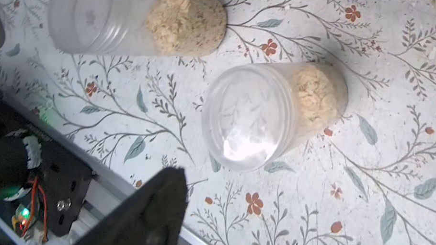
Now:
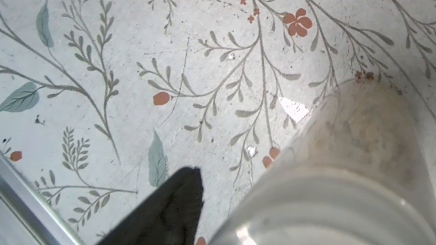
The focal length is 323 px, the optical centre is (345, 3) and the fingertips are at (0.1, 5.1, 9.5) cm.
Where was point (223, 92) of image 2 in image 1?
[240, 101]
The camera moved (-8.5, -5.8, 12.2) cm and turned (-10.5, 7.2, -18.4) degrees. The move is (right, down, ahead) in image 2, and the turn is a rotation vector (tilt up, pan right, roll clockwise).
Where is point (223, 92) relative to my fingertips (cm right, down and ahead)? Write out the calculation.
In image 1: (240, 101)
Lens distortion: small
Corrected for the turn = (240, 101) rotated by (10.5, -7.2, 18.4) degrees = (180, -2)
Parallax in y = -2 − 92 = -94 px
Pixels from centre = -2 − 3 = -5 px
Depth = (focal length × move down − pixels from centre × move ahead) / parallax = (323 × (-5.8) − (-5) × 12.2) / (-94) = (-1873.4 − (-61)) / (-94) = -1812.4 / (-94) = 19.3 cm
Right of the camera ≈ -7.3 cm
Down from the camera ≈ 4.9 cm
From the fingertips = (right, down, depth) − fingertips = (-7.3, 4.9, 19.3) − (0.1, 5.1, 9.5) = (-7.4, -0.2, 9.8) cm
Would the fingertips close on that exact spot? no
